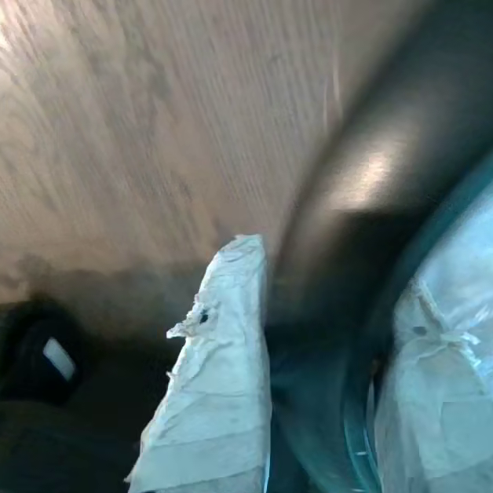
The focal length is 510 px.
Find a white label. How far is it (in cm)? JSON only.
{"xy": [57, 356], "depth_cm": 55.8}
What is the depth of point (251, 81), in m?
0.394
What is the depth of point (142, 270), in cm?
54.2
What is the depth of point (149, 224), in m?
0.498
